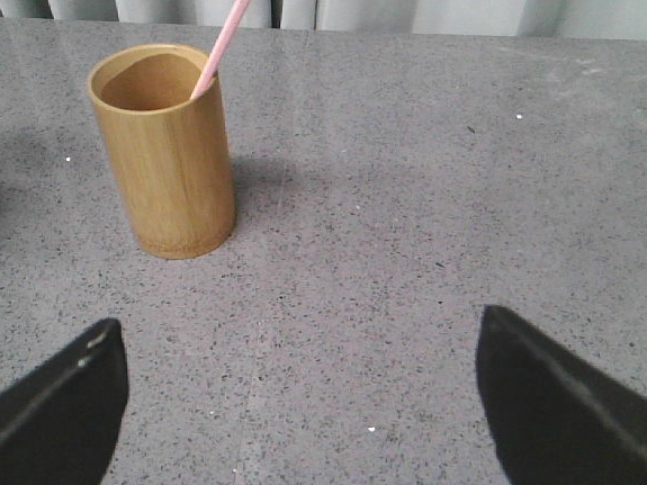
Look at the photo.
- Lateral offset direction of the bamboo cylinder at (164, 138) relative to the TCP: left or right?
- Left.
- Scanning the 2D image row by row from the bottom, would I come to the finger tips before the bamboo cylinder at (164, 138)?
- Yes.
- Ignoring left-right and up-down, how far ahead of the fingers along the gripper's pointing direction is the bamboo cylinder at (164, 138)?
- Approx. 21.4 cm.
